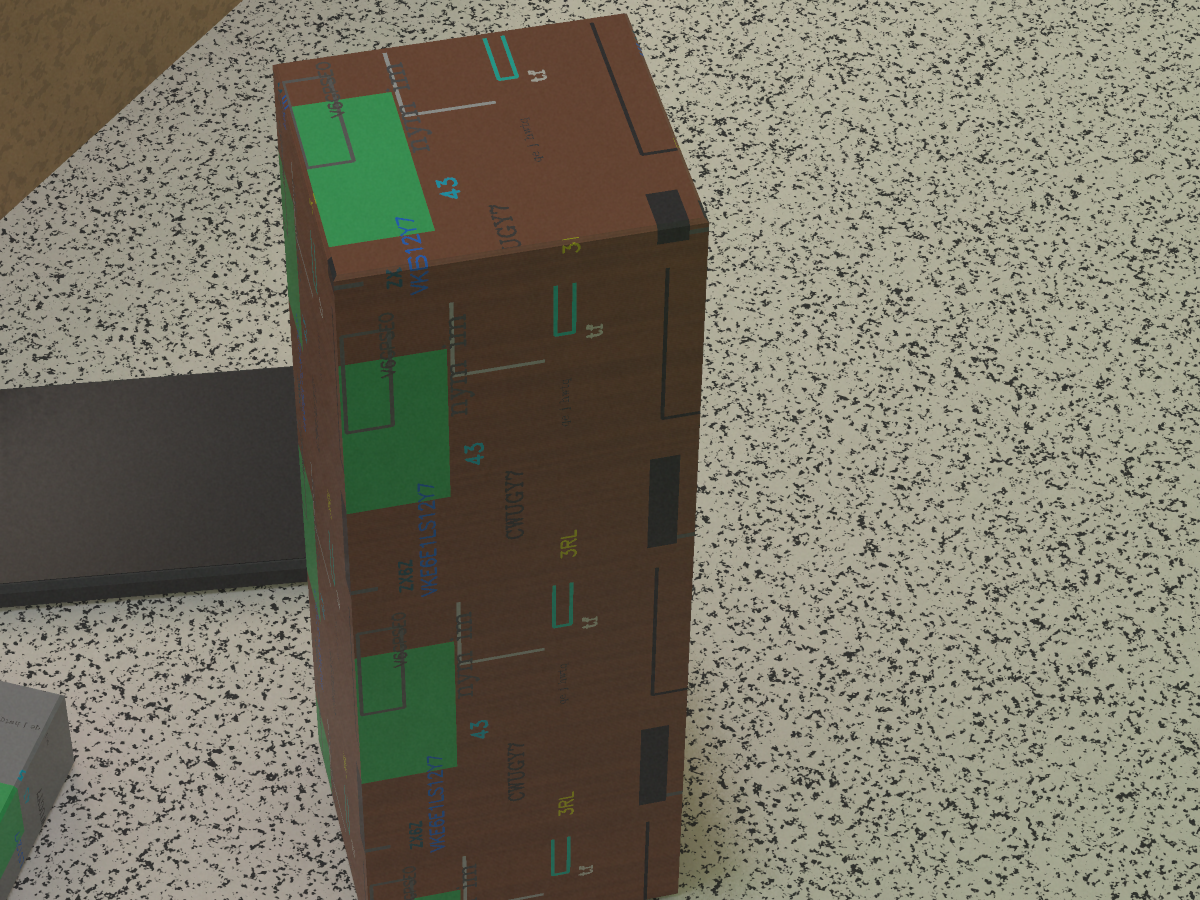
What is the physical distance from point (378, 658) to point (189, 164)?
0.294 m

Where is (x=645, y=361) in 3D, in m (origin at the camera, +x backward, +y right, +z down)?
(-0.700, 0.009, -0.017)

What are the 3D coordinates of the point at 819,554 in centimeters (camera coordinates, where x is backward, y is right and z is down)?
(-90.2, 5.5, 2.6)

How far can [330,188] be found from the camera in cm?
68.1

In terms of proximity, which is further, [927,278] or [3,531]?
[927,278]

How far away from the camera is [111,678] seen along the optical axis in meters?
0.871

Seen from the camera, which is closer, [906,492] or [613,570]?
[613,570]

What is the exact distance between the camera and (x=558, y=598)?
29.26 inches

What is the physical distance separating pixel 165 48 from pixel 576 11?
12.1 cm

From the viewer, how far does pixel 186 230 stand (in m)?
0.983

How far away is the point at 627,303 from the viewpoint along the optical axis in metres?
0.687

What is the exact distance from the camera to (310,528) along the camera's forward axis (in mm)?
789

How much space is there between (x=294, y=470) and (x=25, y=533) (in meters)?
0.069

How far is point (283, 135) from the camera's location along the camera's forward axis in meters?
0.709

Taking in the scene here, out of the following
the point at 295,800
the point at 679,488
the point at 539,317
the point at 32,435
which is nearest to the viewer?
the point at 539,317

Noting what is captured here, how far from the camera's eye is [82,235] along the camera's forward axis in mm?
981

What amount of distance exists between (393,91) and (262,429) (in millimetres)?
232
